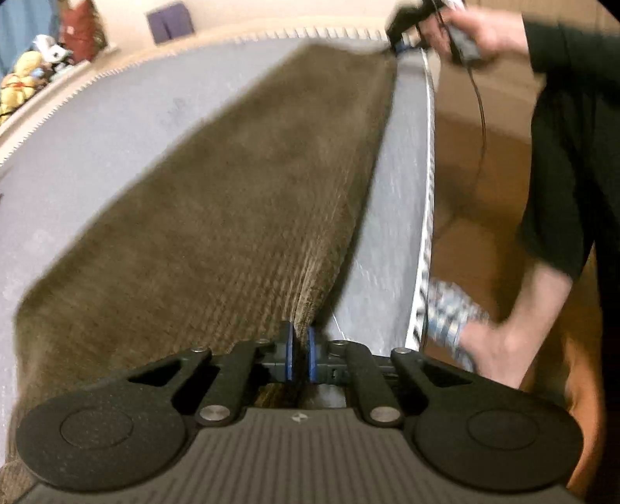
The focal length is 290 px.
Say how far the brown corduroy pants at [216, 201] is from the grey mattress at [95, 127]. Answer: They're about 55.0 cm apart.
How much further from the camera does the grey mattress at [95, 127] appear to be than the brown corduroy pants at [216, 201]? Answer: By about 25.6 cm.
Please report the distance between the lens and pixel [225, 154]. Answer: About 27.6 cm from the camera.
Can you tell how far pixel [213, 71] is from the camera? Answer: Approximately 55.2 cm.
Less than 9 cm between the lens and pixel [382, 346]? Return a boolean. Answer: false
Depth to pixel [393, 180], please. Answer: Pixel [393, 180] sits about 25.2 cm away.
